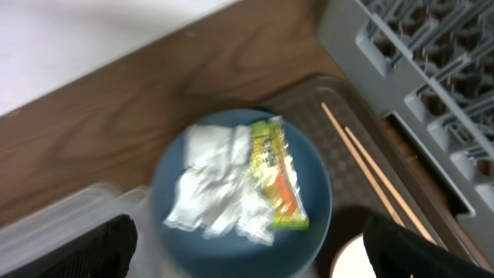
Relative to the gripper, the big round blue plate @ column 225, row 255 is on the left.
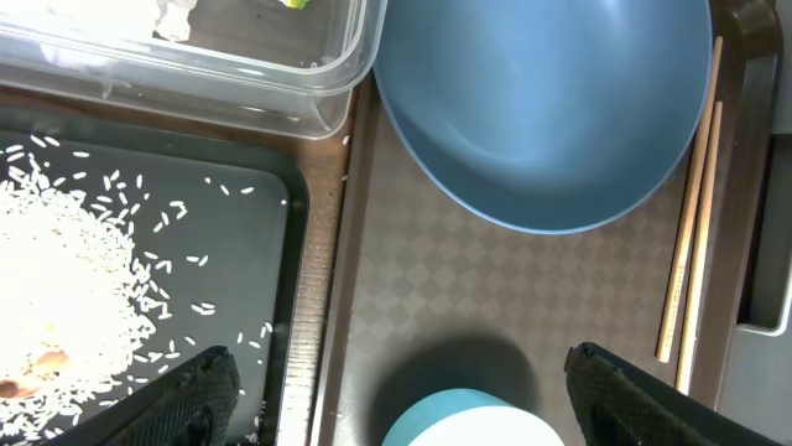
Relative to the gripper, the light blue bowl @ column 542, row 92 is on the right.
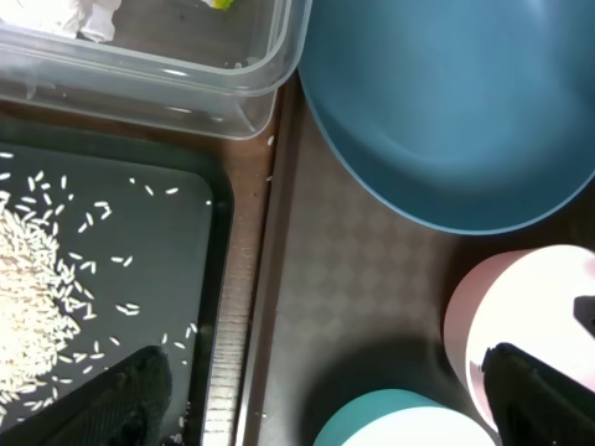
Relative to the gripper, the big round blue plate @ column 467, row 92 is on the right.
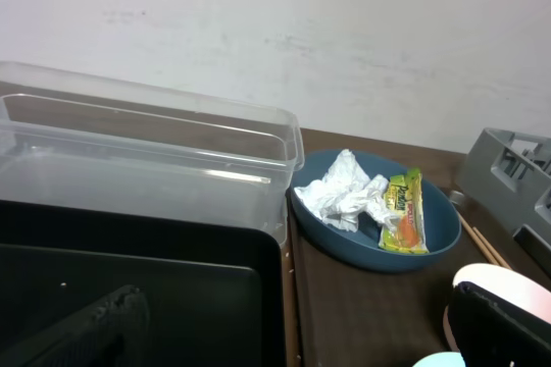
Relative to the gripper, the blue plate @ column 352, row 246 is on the right.
